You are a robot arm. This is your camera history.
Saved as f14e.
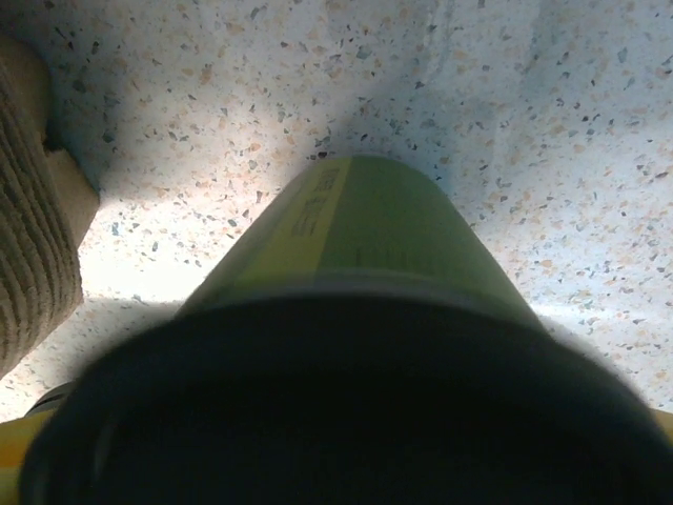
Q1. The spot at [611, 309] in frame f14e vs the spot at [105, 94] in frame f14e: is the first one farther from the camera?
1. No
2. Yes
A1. 2. Yes

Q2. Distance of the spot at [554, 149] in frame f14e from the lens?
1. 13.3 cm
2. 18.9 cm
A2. 1. 13.3 cm

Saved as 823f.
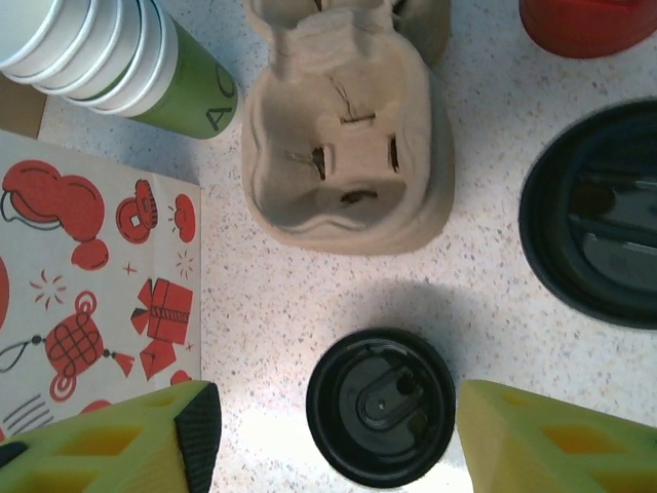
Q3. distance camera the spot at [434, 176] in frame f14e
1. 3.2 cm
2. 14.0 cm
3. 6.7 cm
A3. 2. 14.0 cm

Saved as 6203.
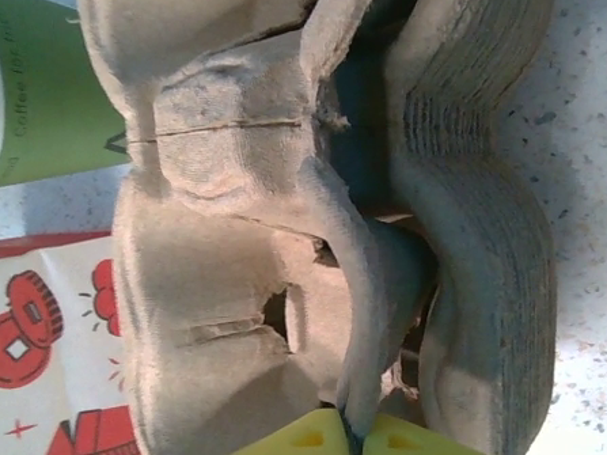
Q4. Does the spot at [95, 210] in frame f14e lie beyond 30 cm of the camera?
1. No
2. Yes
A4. 1. No

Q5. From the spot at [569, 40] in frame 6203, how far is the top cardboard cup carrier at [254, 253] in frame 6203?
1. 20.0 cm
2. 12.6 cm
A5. 2. 12.6 cm

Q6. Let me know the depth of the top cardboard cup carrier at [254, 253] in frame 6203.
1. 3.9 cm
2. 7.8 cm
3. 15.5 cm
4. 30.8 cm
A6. 3. 15.5 cm

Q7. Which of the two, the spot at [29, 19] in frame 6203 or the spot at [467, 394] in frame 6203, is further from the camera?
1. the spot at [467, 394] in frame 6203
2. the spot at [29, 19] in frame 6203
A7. 2. the spot at [29, 19] in frame 6203

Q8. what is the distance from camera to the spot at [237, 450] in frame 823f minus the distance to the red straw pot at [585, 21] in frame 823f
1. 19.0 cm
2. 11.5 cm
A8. 2. 11.5 cm

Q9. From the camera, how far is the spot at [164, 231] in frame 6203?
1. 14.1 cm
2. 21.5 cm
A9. 1. 14.1 cm

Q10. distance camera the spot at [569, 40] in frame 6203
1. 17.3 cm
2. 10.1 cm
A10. 1. 17.3 cm

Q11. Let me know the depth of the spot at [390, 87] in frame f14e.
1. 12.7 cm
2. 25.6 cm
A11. 1. 12.7 cm

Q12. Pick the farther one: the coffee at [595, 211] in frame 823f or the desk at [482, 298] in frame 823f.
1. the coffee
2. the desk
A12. 2. the desk

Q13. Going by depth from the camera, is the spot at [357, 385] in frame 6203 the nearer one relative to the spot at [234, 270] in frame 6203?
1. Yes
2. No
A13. 1. Yes

